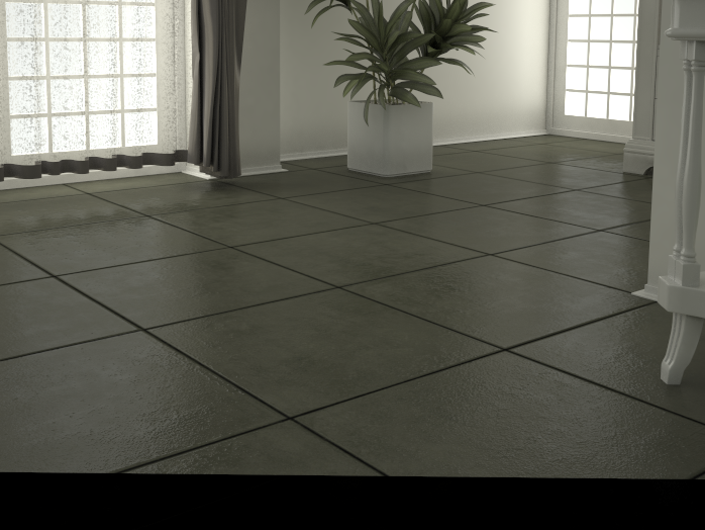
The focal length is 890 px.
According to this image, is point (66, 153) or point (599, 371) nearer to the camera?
point (599, 371)

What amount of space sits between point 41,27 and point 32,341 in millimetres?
1998

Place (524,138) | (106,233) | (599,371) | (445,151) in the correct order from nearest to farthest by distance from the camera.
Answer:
(599,371) < (106,233) < (445,151) < (524,138)

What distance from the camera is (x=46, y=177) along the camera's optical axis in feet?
13.2

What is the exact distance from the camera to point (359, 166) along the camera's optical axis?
449 centimetres

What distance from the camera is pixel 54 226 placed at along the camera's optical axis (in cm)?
325

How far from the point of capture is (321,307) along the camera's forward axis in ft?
7.68

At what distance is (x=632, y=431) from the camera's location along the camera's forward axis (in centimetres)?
166

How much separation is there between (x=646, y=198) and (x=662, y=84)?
63.9 inches

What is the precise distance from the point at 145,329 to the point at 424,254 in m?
1.03

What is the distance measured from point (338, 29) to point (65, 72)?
175 centimetres

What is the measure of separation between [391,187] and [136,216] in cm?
121

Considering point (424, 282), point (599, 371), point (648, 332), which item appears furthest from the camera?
point (424, 282)

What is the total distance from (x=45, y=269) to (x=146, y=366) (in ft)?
2.94

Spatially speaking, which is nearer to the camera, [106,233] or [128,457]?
[128,457]

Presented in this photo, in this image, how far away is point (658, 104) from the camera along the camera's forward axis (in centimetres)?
233

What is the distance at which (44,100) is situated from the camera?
12.1 feet

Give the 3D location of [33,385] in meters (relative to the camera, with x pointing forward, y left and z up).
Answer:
(1.84, 0.64, -0.24)

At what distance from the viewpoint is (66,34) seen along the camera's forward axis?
12.0 ft

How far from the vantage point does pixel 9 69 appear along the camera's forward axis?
357 centimetres

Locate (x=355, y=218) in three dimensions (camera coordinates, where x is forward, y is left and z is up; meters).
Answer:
(3.40, -0.01, 0.17)

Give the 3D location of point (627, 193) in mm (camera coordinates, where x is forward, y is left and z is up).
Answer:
(3973, -1232, 316)

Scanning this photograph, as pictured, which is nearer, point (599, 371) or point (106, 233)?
point (599, 371)
